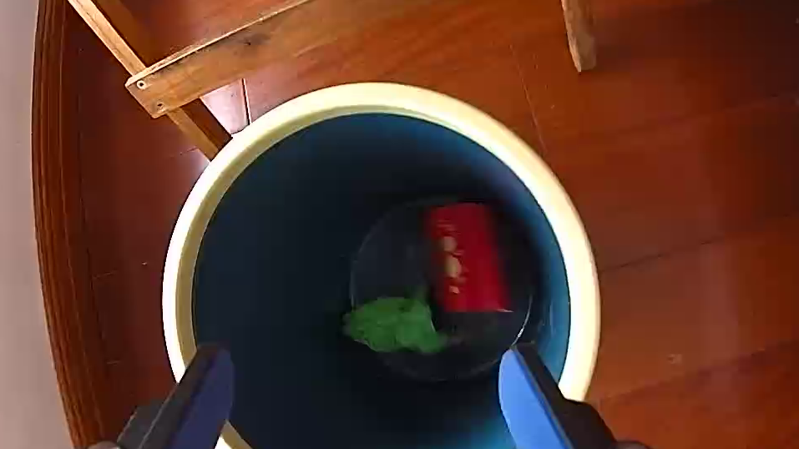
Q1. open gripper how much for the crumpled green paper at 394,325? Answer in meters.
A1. 0.052 m

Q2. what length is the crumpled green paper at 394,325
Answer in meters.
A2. 0.083 m

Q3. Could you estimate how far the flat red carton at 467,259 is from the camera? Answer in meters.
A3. 0.439 m

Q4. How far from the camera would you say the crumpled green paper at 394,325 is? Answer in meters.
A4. 0.455 m

